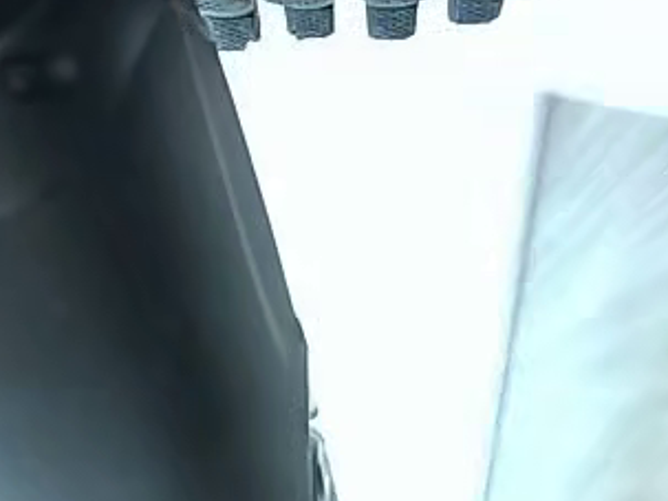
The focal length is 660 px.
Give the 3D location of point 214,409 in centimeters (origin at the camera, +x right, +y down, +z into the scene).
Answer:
(-1.1, 1.4, 6.5)

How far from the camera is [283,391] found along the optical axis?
7.8 centimetres

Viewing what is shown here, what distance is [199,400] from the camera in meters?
0.063

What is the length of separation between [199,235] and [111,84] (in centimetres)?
1.6

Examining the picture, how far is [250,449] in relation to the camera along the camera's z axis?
0.226 ft

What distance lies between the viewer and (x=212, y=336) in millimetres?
62

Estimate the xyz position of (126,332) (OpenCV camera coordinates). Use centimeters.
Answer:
(-1.8, 0.7, 5.9)

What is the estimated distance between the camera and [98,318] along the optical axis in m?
0.057

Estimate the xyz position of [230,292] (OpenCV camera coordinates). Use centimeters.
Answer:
(-1.0, 0.4, 6.3)

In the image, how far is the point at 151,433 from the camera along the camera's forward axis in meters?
0.065

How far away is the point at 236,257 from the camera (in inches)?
2.52

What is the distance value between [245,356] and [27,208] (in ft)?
0.079

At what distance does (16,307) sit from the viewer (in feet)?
0.181

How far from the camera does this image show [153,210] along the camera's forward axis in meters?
0.058
